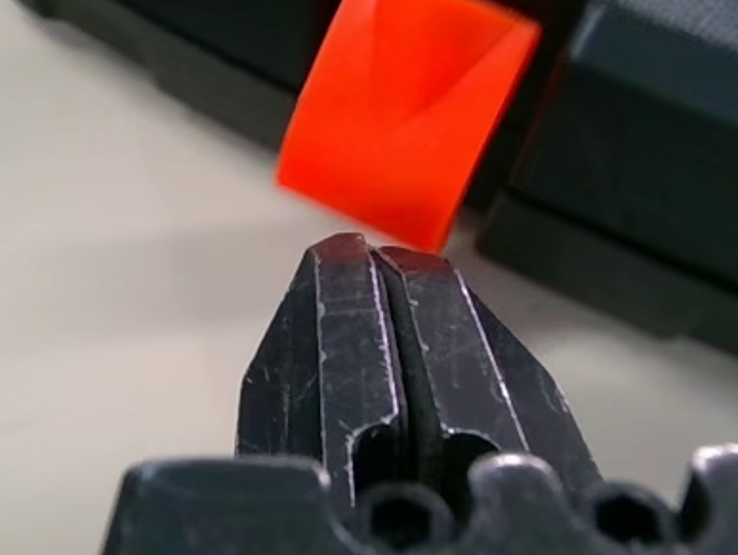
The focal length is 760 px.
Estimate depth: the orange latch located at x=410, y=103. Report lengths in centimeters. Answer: about 11.5 cm
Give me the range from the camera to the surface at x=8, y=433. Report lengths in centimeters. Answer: about 14.5 cm
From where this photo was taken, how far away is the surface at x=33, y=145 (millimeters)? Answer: about 170 mm
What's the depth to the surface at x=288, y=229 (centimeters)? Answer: about 16.7 cm
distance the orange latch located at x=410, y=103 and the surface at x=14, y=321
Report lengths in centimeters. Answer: about 9.7 cm
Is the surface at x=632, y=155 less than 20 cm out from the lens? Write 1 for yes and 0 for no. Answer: 1
